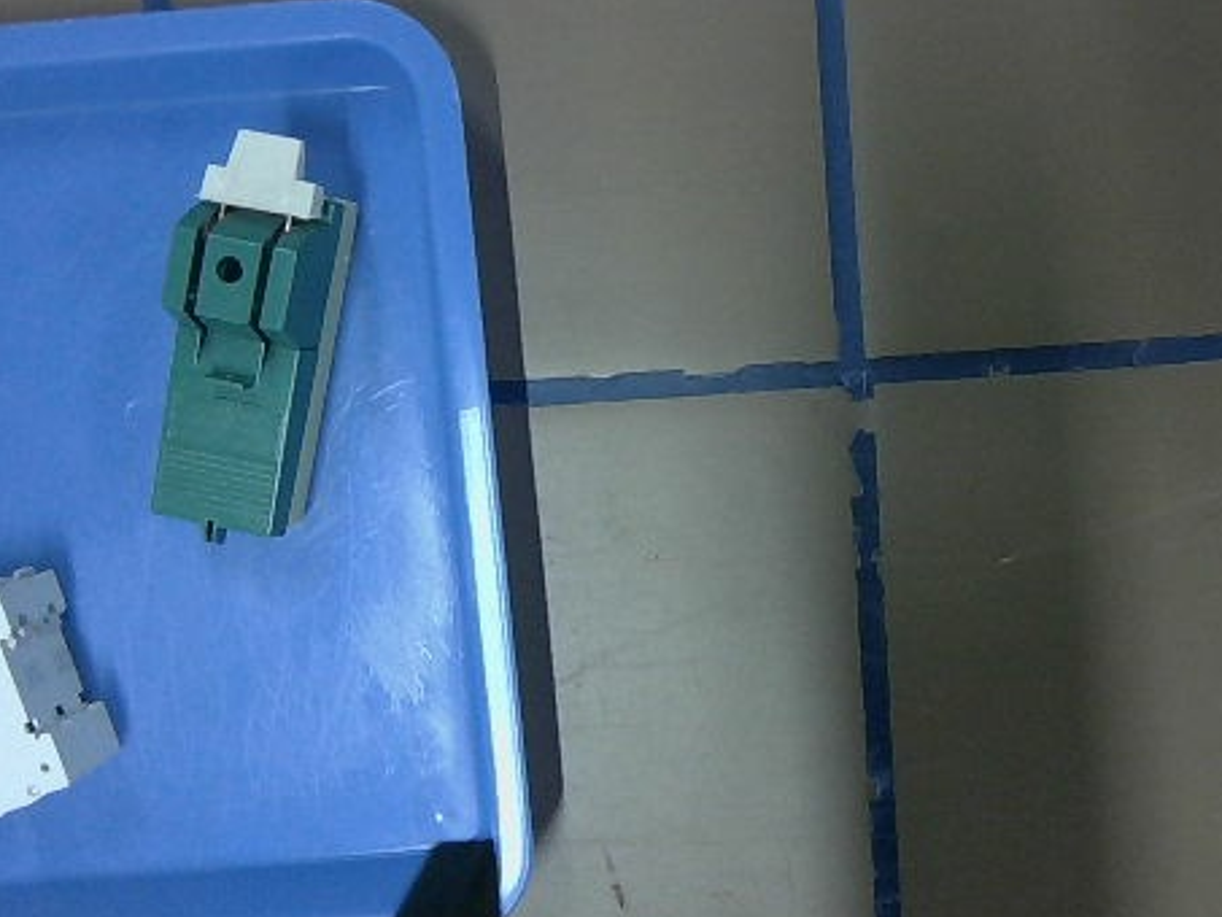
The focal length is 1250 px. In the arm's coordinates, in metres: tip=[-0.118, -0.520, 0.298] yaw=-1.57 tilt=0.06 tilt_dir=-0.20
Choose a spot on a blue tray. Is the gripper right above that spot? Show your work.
Blue tray: pixel (308, 689)
Going straight down, the gripper lands at: (804, 526)
Gap right in the image ≈ -0.185 m
Gap up in the image ≈ -0.057 m
Image right, in the arm's axes = (cos(yaw), sin(yaw)) = (cos(-1.57), sin(-1.57)) = (0.001, -1.000)
Image up, in the arm's axes = (-sin(yaw), cos(yaw)) = (1.000, 0.001)
Move = gap right × image right + gap up × image up = -0.185 × (0.001, -1.000) + (-0.057) × (1.000, 0.001) = (-0.057, 0.185) m
Target = tip + move = (-0.118, -0.520) + (-0.057, 0.185) = (-0.175, -0.335) m
Length of the move = √((-0.057)² + 0.185²) = 0.194 m
Lined up (within 0.02 m)? 0.194 ≥ 0.02, so no
